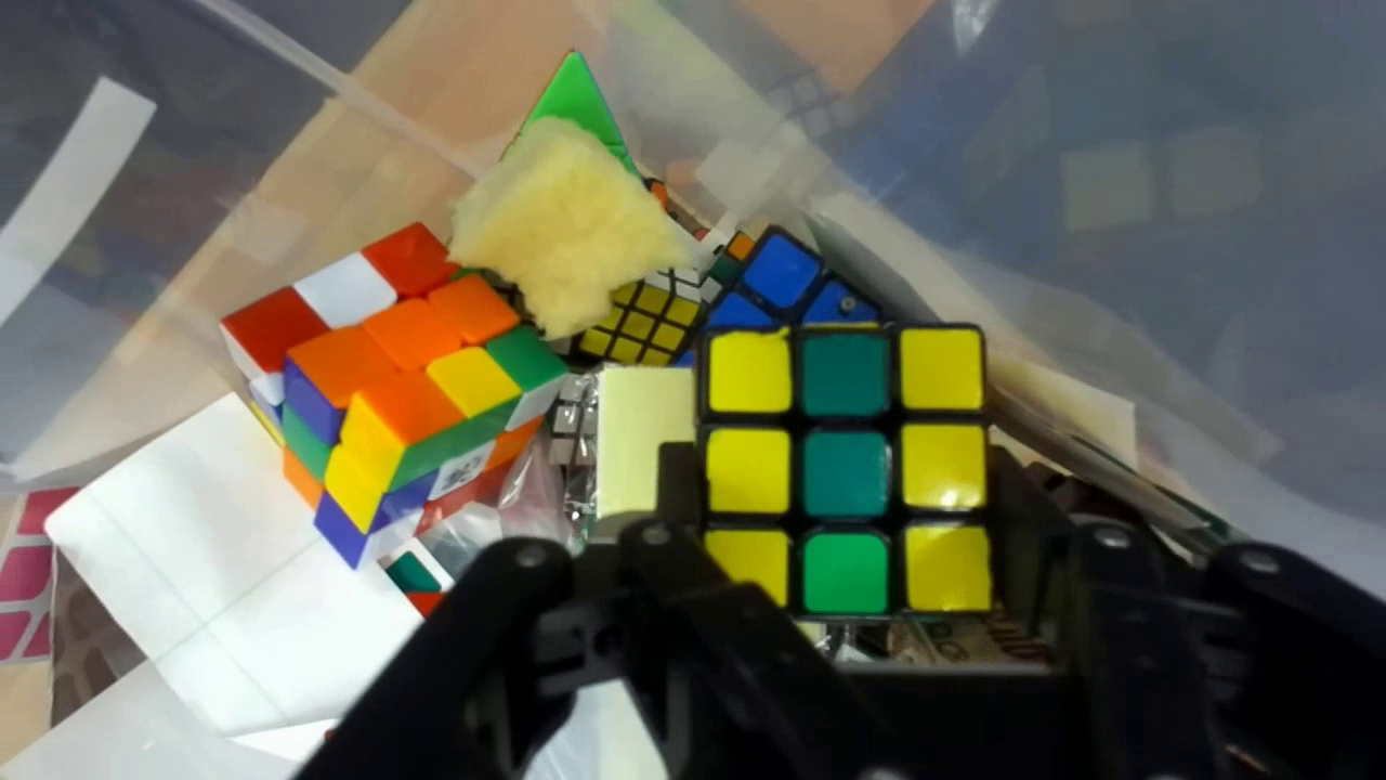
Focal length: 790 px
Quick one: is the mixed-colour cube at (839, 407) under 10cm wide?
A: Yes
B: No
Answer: A: Yes
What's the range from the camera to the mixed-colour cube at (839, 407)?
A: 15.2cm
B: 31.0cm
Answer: A: 15.2cm
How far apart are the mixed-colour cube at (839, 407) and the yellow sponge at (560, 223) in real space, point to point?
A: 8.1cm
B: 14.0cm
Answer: A: 8.1cm
